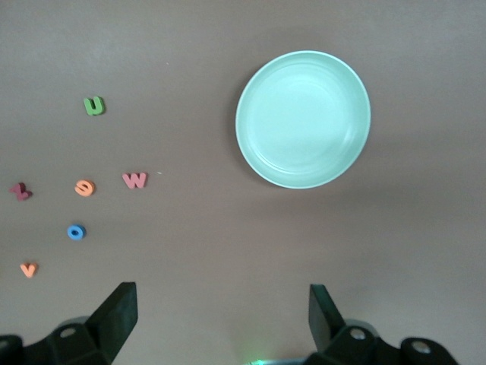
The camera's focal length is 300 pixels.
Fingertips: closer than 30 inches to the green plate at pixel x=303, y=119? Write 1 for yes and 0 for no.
1
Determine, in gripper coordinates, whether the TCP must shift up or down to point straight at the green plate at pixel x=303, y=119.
up
